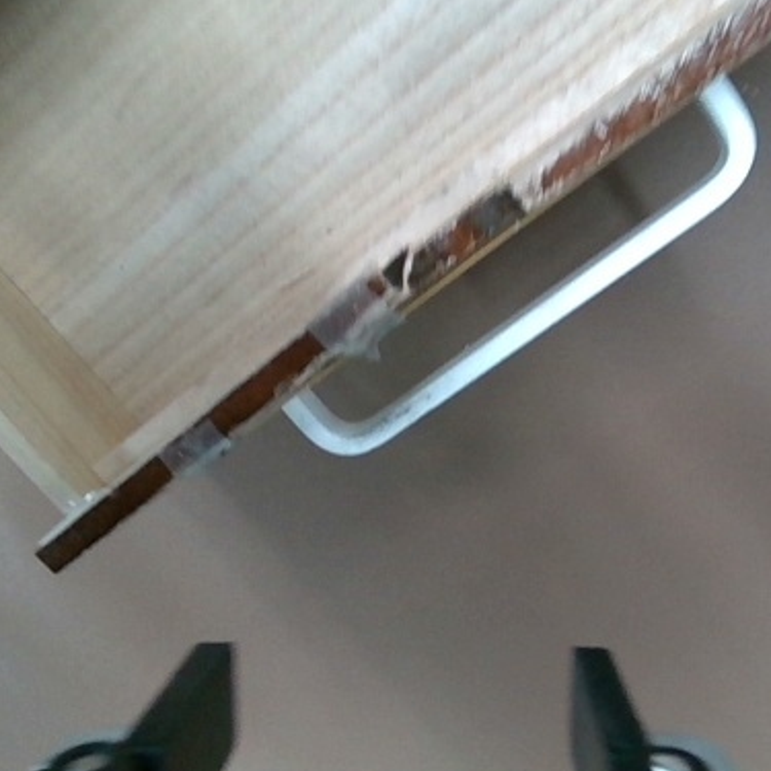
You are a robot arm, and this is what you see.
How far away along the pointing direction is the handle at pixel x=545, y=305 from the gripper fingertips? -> Something like 3.5 inches.
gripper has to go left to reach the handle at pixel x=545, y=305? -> no
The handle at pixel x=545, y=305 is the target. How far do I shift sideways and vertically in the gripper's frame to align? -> Move the gripper 1.6 inches right and 3.1 inches up.
